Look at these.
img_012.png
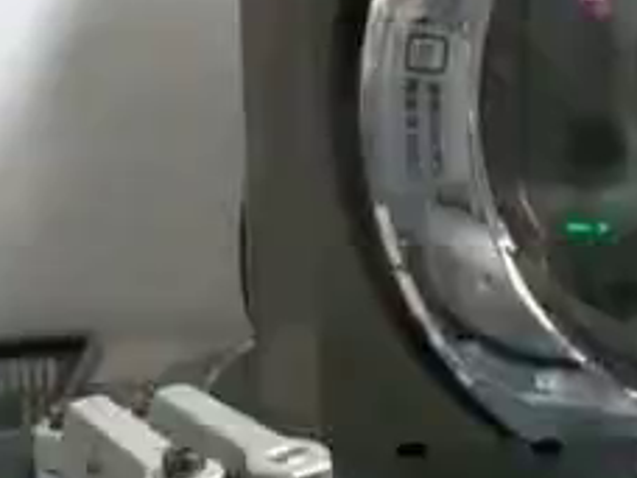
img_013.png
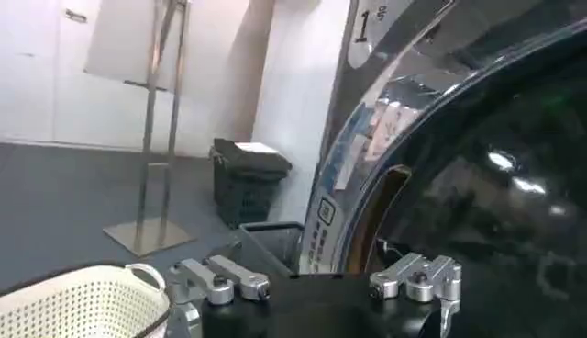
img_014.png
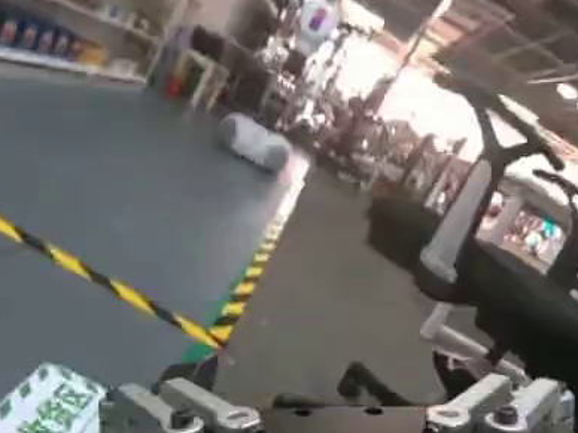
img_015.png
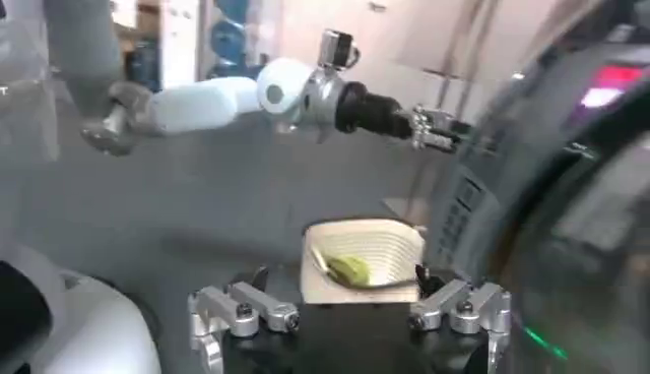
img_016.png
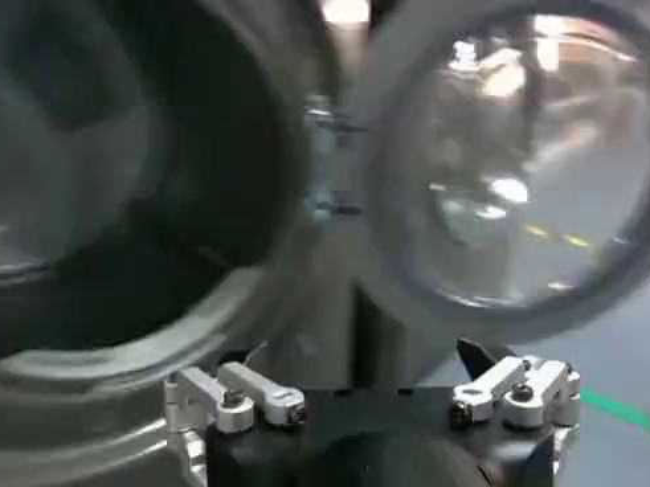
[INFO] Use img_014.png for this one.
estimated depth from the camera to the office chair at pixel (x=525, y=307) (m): 0.750
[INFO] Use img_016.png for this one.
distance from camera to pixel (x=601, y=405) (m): 0.953
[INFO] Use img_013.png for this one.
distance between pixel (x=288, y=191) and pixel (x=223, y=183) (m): 0.385
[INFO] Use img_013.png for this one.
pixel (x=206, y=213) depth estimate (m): 1.931
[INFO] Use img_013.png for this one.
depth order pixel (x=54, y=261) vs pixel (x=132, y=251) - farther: pixel (x=132, y=251)
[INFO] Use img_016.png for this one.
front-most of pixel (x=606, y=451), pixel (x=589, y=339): pixel (x=606, y=451)
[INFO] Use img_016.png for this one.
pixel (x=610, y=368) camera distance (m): 1.061
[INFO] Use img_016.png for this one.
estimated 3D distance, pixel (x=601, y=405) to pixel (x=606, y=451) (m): 0.137
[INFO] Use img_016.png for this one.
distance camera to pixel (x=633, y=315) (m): 1.272
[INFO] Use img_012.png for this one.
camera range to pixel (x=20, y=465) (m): 1.000
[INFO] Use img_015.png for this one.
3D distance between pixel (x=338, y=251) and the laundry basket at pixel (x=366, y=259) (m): 0.110
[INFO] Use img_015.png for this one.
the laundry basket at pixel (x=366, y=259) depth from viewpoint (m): 1.034
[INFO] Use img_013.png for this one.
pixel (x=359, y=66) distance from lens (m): 0.310
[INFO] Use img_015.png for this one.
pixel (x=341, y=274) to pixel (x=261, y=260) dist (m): 0.340
